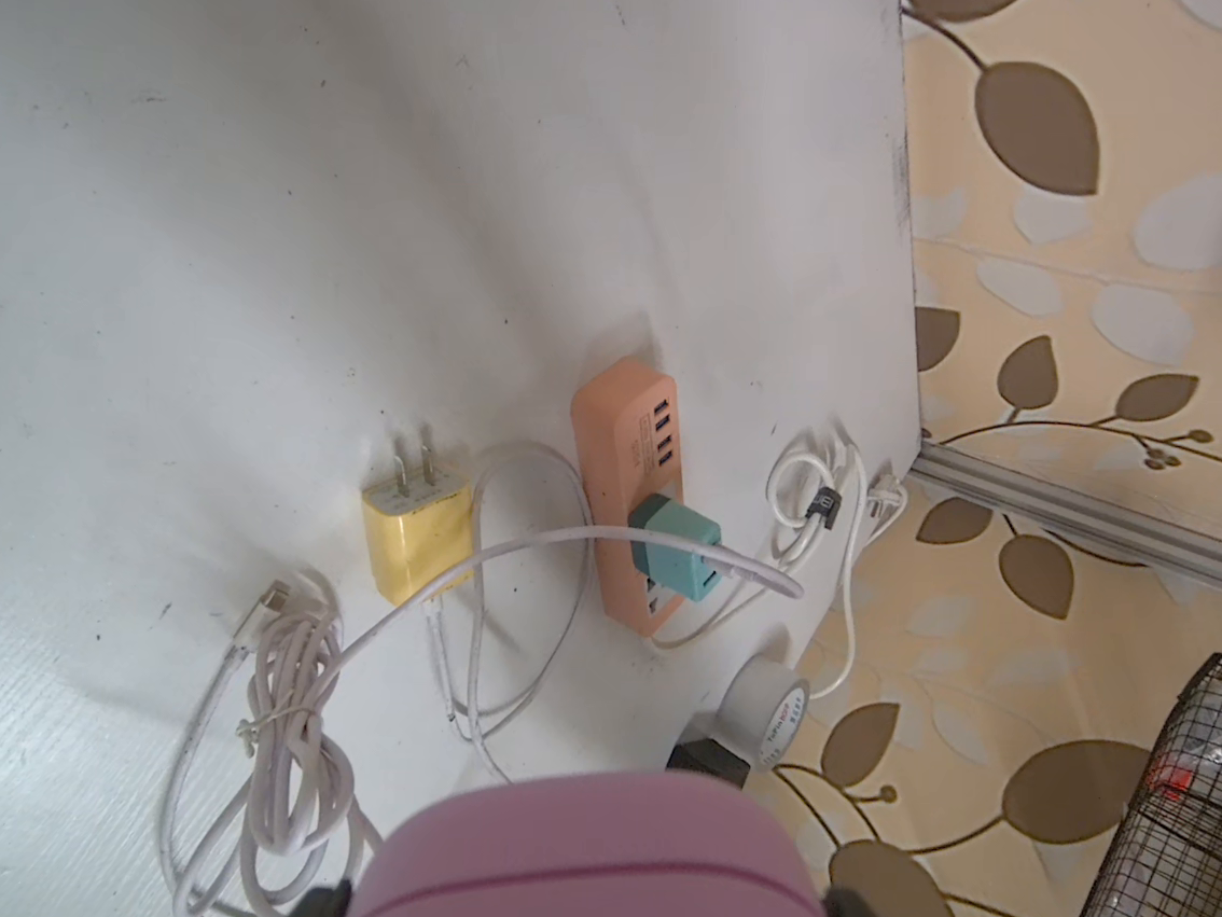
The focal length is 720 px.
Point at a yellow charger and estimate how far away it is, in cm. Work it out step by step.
Location: (417, 508)
Edges: (365, 532), (471, 515)
Apparent size = sqrt((471 - 365)^2 + (532 - 515)^2) = 107 px
Real size ≈ 4.3 cm
Distance = focal length * real size / apparent size = 720 * 4.3 / 107 = 28.9 cm
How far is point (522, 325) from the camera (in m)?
0.324
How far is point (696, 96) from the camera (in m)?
0.358
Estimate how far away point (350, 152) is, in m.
0.241
